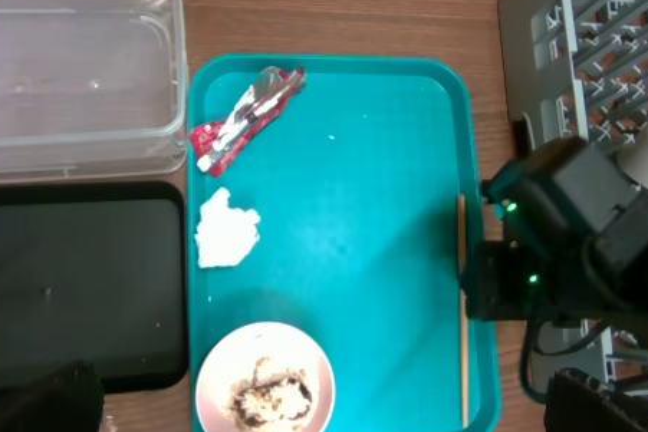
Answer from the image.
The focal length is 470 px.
Is the teal tray near <351, 174> sitting left or right of the fingertips?
Right
To grab the pale pink round plate near <259, 340>, do I steer left or right?
Left
To center the gripper on the black tray near <26, 276>, go left or right?
Left
Distance from the jaw tips to the pale pink round plate near <259, 340> along the approach axis, in m?
0.27 metres
